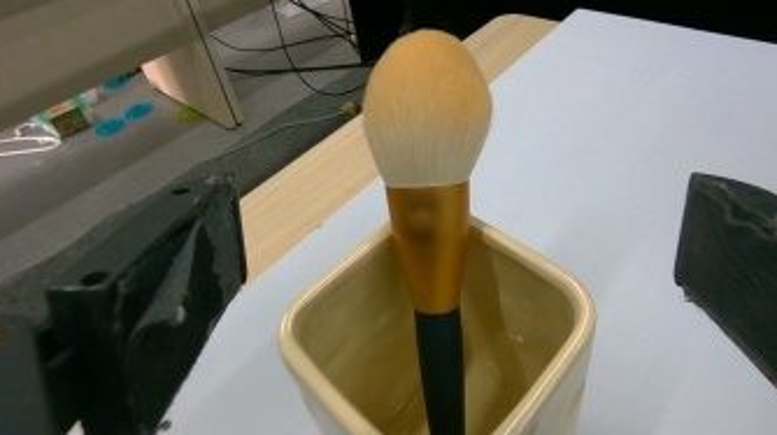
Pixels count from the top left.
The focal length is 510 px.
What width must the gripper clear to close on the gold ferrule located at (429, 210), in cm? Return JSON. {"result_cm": 2.4}
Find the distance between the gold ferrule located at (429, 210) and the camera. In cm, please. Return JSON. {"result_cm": 16.9}
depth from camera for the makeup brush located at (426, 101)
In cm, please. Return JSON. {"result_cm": 15.9}
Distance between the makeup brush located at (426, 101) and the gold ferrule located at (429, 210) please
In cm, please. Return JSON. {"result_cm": 3.7}
